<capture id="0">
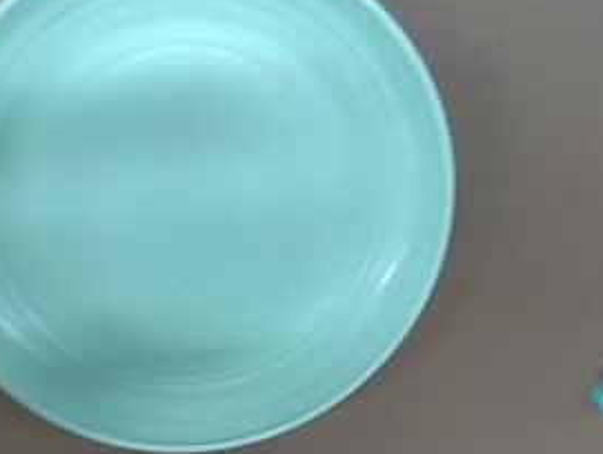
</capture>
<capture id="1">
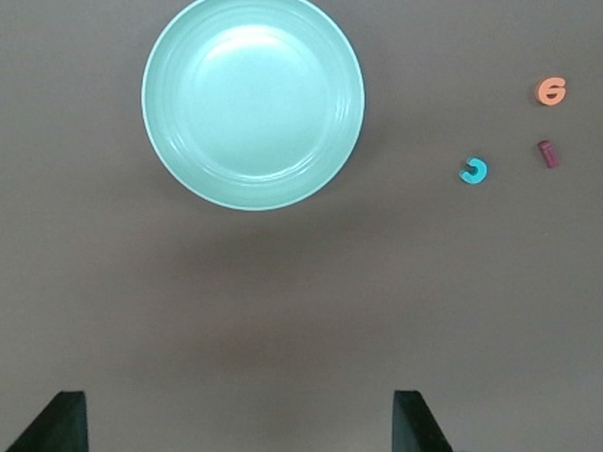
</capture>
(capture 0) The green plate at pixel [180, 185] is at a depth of 33 cm.
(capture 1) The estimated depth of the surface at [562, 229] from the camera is 56 cm.
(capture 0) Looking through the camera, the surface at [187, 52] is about 32 cm away.
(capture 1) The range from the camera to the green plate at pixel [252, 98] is 49 cm.
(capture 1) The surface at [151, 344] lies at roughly 57 cm from the camera.
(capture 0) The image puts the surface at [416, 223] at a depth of 34 cm.
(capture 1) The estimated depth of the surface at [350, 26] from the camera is 48 cm.
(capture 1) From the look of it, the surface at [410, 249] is 55 cm from the camera.
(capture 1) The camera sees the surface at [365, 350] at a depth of 59 cm.
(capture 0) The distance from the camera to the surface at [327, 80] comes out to 33 cm.
